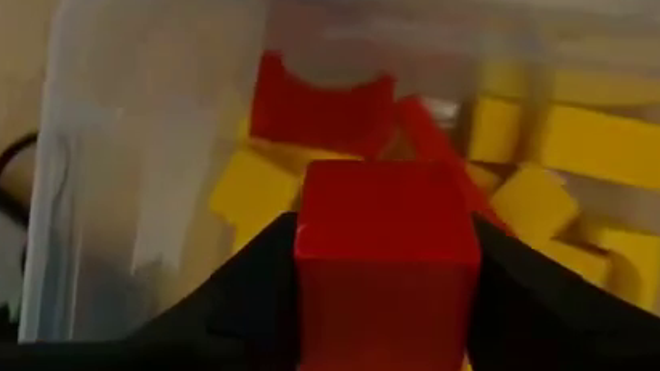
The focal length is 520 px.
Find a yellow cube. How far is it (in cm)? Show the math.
Position in the image: (495, 113)
Edges: (490, 163), (499, 99)
Apparent span = sqrt((499 - 490)**2 + (163 - 99)**2) = 65 px
Actual span ~ 3.1 cm
Distance = focal length * actual span / apparent span = 520 * 3.1 / 65 = 24.8 cm
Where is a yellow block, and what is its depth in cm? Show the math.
Position in the image: (623, 150)
Edges: (602, 179), (616, 116)
Apparent span = sqrt((616 - 602)**2 + (179 - 116)**2) = 65 px
Actual span ~ 2.9 cm
Distance = focal length * actual span / apparent span = 520 * 2.9 / 65 = 23.2 cm
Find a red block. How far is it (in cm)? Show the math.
Position in the image: (384, 246)
Edges: (301, 294), (472, 294)
Apparent span = 472 - 301 = 171 px
Actual span ~ 2.7 cm
Distance = focal length * actual span / apparent span = 520 * 2.7 / 171 = 8.2 cm
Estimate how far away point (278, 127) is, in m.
0.252
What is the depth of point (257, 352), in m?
0.061
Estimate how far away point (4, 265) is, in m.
0.273
